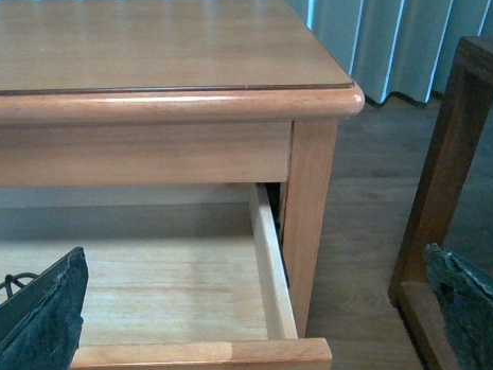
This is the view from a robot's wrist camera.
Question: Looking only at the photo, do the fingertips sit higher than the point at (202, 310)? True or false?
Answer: True.

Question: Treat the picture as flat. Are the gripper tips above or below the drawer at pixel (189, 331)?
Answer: Above.

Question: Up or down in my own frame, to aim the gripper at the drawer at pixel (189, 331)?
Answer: Down.

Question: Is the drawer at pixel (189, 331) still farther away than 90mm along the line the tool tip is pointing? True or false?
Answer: True.

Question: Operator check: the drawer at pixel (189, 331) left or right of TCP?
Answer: Left.

